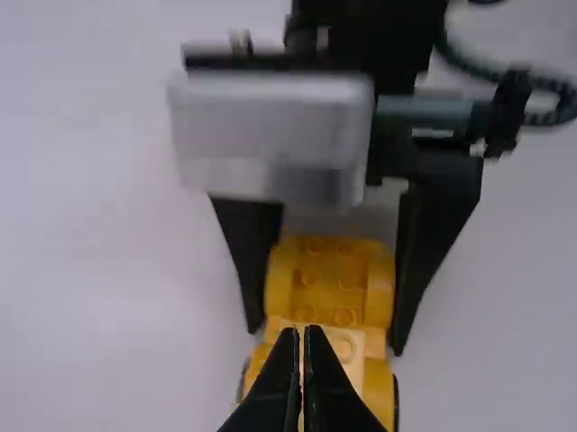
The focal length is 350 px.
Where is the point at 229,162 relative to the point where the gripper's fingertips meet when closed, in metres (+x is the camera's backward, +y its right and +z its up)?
(-0.005, -0.019, 0.051)

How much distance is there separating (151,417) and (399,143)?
0.149 meters

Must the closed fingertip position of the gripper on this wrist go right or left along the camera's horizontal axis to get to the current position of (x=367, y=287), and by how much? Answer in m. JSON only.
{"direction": "right", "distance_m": 0.029}

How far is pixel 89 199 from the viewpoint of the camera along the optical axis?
0.209m

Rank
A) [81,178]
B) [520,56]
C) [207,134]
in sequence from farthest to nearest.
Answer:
[520,56], [81,178], [207,134]

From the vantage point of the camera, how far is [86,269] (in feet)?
0.607

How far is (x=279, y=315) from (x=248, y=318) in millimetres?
19

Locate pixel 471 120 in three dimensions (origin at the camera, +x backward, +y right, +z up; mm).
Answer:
(-114, 57, 33)

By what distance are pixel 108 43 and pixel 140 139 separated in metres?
0.121

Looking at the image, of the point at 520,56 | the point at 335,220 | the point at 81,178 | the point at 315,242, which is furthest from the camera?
the point at 520,56

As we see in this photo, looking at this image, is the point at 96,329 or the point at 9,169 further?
the point at 9,169

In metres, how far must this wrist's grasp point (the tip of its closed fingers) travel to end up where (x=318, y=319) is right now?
0.050

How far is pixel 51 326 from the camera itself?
17.0 cm

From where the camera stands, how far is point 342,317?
0.143 metres

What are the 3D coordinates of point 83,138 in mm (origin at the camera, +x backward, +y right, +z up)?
(-235, -143, 55)

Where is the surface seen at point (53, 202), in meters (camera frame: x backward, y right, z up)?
(-0.208, -0.145, 0.010)

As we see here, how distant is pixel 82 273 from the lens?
184 mm

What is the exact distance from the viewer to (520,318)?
0.162 meters

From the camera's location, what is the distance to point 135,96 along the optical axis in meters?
0.254

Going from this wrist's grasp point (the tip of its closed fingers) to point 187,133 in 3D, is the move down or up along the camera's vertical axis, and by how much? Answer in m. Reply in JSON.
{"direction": "up", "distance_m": 0.058}

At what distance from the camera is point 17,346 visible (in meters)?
0.166

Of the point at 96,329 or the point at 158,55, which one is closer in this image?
the point at 96,329

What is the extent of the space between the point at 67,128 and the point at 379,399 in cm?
25.5

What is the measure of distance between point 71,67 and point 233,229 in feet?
0.785

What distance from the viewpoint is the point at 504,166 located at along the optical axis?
0.206 metres

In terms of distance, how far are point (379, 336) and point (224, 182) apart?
8.7 centimetres
